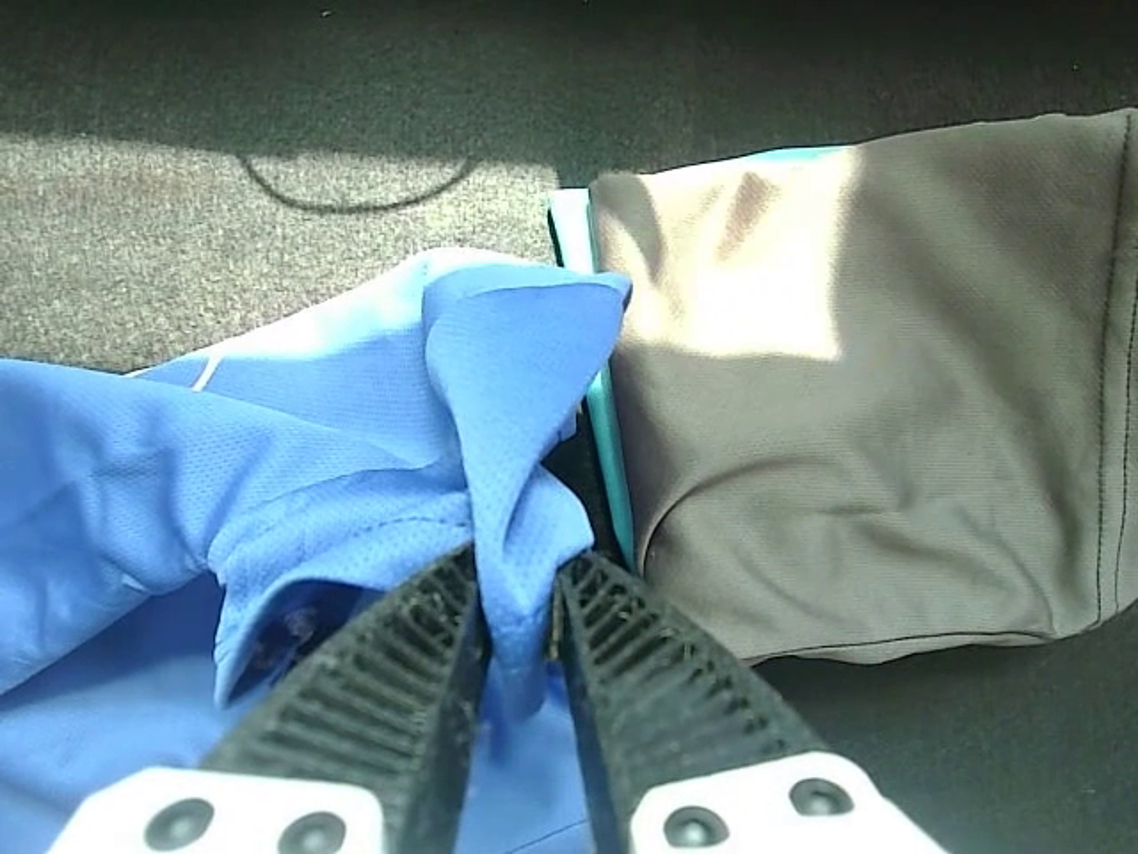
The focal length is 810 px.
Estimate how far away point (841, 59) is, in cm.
29.3
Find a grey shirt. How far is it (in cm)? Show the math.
Position in the image: (854, 394)
Edges: (862, 142), (923, 649)
Size in the image = sqrt((923 - 862)**2 + (649 - 142)**2) = 511 px
Real size ~ 15.1 cm
Distance from the camera = focal length * real size / size in the image = 810 * 15.1 / 511 = 23.9 cm
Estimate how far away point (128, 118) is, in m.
0.28
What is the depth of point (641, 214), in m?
0.25
